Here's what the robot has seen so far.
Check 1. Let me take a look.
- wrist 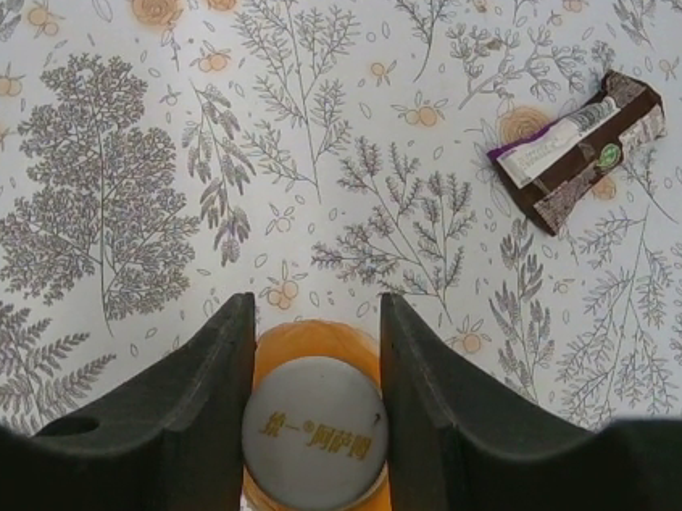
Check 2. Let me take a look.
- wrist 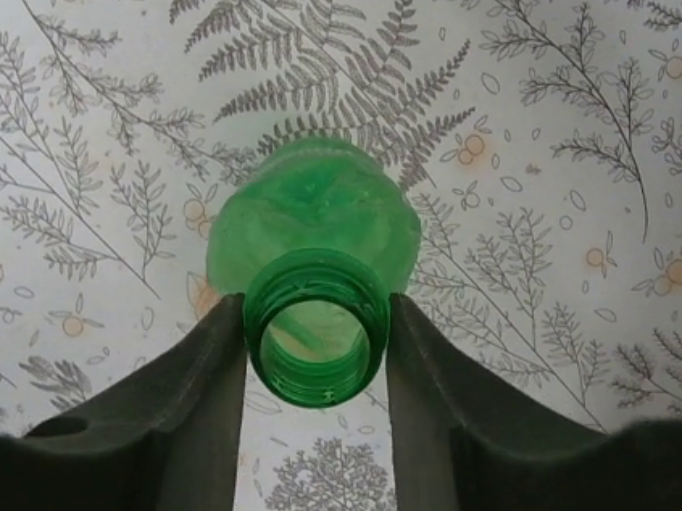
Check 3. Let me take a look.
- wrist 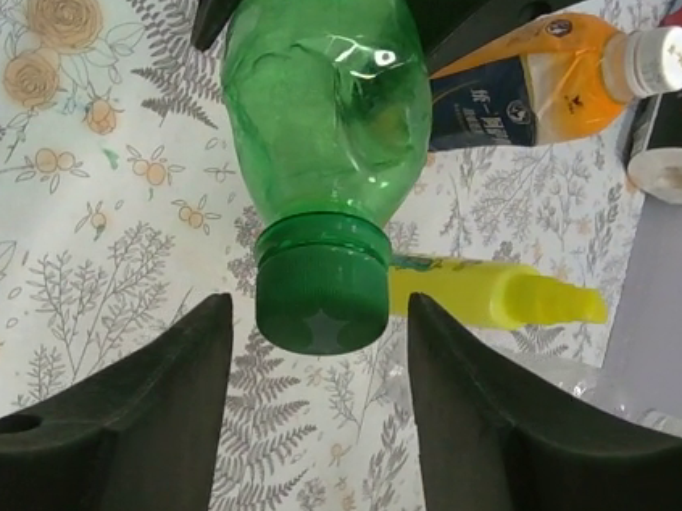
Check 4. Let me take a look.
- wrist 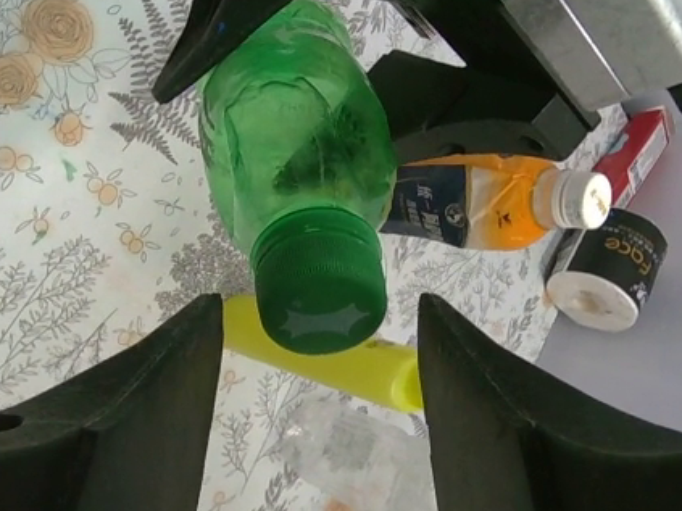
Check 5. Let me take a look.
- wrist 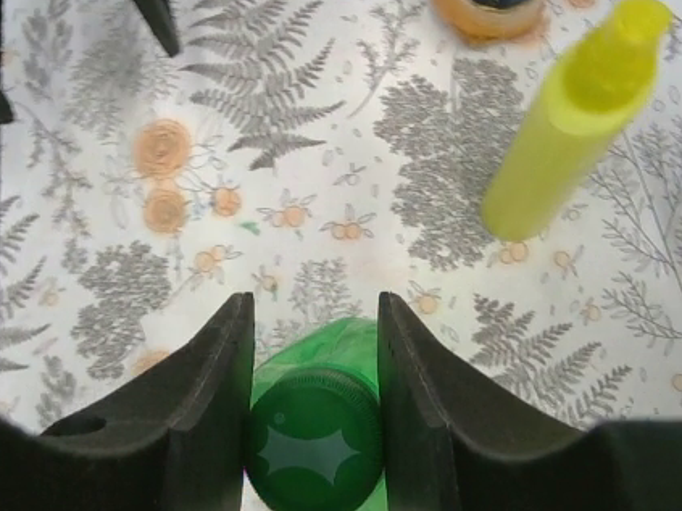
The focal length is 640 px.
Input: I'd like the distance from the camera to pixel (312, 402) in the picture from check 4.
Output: 510 mm
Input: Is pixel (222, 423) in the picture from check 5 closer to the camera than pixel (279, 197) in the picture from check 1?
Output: Yes
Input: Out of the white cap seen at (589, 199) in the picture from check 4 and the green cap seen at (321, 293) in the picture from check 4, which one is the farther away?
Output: The white cap
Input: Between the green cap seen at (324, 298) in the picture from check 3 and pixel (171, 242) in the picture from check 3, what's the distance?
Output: 261 mm
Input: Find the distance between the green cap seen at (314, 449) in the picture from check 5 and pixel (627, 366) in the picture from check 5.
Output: 284 mm
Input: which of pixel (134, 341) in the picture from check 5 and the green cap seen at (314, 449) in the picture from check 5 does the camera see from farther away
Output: Pixel (134, 341) in the picture from check 5
